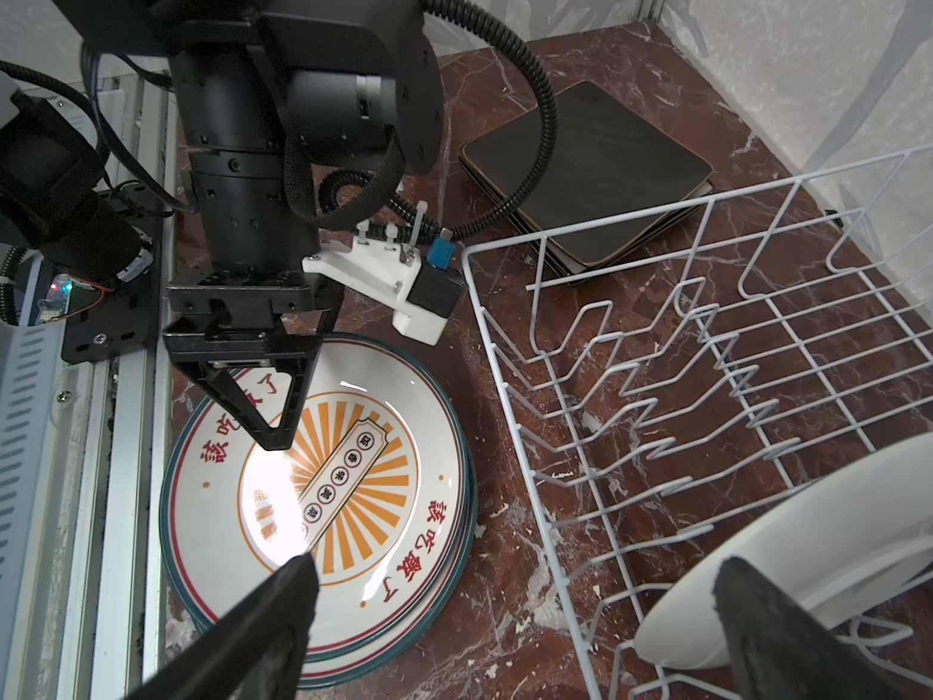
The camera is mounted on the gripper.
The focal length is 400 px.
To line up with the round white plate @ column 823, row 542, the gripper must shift right.
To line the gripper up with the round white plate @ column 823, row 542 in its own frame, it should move 12.5 centimetres to the right and 4.9 centimetres down.
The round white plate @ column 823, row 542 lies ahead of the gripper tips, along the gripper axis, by 4.6 centimetres.
